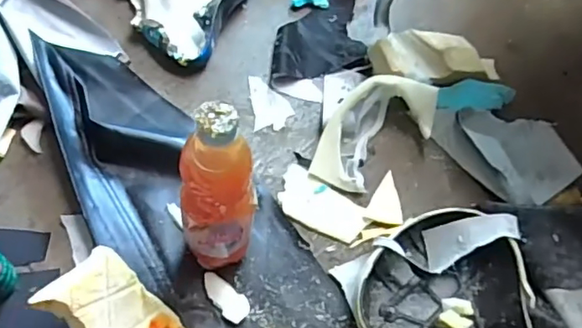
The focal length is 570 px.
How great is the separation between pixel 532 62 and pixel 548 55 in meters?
0.028

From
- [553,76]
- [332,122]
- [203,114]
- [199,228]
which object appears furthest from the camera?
[553,76]

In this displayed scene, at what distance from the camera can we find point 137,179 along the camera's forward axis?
661 millimetres

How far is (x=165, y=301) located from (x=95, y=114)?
248mm

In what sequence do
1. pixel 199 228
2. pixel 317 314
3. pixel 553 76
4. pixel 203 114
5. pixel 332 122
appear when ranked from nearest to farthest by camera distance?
pixel 203 114 → pixel 199 228 → pixel 317 314 → pixel 332 122 → pixel 553 76

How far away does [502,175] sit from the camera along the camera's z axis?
691 mm

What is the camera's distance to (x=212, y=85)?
0.737 m

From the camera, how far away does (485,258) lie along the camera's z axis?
0.644m

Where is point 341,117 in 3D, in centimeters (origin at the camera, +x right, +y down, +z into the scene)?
(6.0, -5.8, 70.1)

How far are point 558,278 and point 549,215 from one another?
0.210 ft

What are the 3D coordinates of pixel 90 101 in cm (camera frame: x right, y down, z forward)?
(-25.0, -7.7, 68.4)

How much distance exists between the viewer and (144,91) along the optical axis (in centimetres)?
71.7

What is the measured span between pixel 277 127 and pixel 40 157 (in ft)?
0.955

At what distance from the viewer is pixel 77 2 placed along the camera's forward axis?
2.522ft

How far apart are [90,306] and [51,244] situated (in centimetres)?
11.1

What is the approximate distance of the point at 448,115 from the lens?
73.6 centimetres

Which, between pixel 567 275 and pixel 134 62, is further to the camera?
pixel 134 62

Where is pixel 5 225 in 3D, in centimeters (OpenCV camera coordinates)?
(-31.8, 6.9, 60.8)

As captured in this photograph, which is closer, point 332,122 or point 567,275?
point 567,275

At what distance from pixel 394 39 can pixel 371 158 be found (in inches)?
6.46

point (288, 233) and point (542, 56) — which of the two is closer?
point (288, 233)

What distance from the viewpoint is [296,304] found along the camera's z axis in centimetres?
61.7

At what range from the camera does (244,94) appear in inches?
28.91
